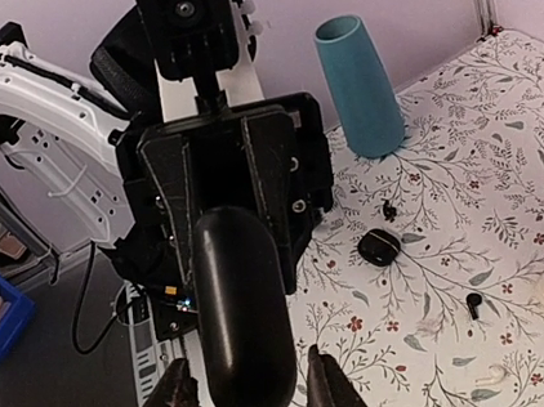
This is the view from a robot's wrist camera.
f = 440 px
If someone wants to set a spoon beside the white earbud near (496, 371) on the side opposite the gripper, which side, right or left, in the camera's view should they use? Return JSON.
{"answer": "right"}
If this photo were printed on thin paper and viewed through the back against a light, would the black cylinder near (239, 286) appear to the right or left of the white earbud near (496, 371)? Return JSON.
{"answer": "right"}
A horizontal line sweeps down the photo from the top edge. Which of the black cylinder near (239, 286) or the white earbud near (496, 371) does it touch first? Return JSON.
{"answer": "the black cylinder"}
